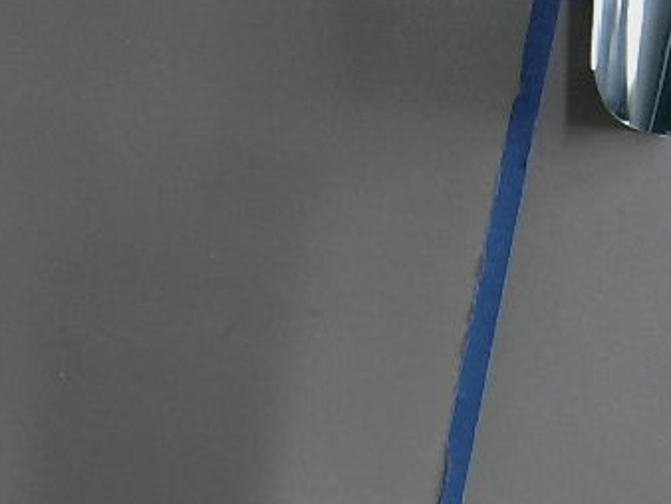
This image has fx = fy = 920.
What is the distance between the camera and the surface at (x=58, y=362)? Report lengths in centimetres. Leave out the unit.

34.3

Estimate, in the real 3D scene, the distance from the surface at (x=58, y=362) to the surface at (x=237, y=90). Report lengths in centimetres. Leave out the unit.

12.1

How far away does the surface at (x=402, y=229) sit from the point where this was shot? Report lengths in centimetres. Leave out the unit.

34.1

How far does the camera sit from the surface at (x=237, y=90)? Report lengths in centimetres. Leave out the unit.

34.3

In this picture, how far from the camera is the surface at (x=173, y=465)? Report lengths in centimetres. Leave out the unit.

34.2

